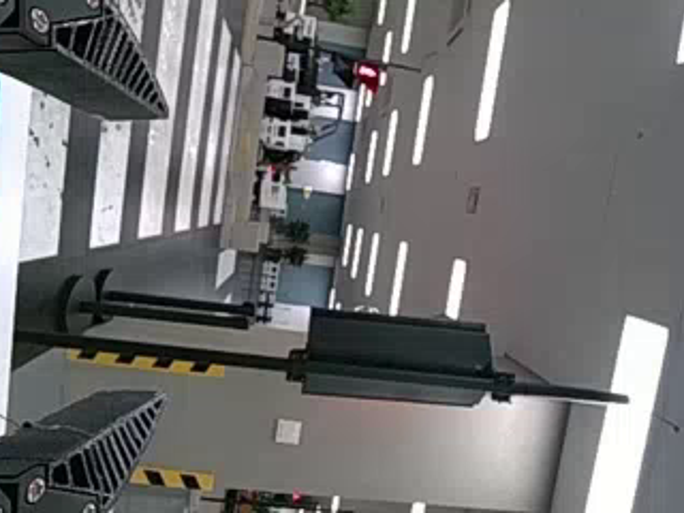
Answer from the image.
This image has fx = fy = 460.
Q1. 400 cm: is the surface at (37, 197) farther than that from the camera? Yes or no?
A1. no

